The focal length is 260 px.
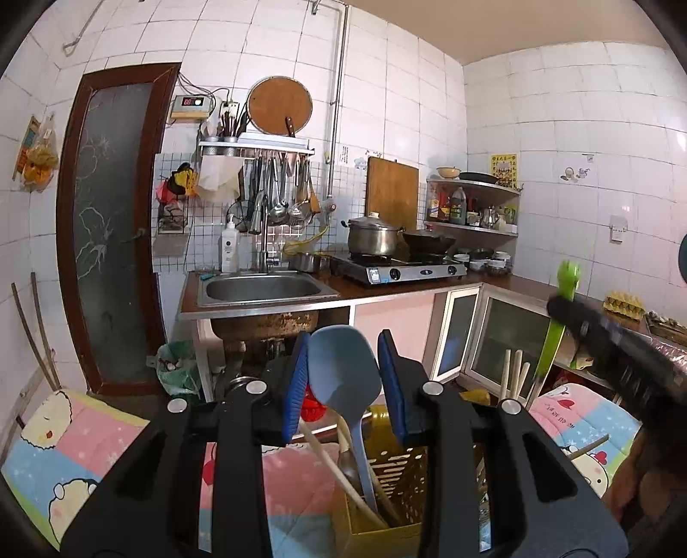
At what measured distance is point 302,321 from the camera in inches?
39.13

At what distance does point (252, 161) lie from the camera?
1175 mm

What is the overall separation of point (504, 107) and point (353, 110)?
1.356 metres

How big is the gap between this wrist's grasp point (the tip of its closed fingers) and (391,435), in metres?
0.099

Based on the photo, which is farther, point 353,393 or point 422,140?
point 422,140

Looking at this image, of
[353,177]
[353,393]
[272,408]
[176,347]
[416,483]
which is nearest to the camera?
[272,408]

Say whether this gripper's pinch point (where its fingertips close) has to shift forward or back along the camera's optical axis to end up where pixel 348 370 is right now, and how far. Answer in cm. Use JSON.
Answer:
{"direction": "back", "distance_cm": 1.9}

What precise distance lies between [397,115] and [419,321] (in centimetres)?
137.9

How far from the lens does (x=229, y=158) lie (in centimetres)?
105.0

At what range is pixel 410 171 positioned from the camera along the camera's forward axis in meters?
1.717

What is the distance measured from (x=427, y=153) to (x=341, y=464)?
2045 mm

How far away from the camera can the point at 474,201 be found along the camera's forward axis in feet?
5.827

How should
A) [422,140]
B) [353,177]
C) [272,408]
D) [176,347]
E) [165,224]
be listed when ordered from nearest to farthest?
[272,408]
[165,224]
[176,347]
[353,177]
[422,140]

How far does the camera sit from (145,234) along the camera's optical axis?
103.7cm

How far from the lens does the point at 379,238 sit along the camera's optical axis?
1222 mm

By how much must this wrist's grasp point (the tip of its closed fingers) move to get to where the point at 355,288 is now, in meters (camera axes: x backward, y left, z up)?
(-0.982, -0.049, -0.027)

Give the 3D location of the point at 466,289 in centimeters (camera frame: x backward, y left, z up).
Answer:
(-137.3, -68.4, -8.8)

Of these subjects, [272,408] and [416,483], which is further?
[416,483]

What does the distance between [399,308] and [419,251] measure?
411 millimetres

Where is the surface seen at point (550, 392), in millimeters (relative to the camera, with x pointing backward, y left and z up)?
(-385, -432, -249)

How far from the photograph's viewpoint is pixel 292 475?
24.1cm

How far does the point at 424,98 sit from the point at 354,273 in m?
1.569

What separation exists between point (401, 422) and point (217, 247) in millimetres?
1346

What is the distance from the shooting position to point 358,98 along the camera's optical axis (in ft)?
4.669

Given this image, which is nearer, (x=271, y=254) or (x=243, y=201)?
(x=243, y=201)

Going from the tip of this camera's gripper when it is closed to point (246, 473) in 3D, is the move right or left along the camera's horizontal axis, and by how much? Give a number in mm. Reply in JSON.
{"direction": "left", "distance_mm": 22}

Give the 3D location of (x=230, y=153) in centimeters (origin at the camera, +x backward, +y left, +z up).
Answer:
(-108.2, 53.6, 56.9)
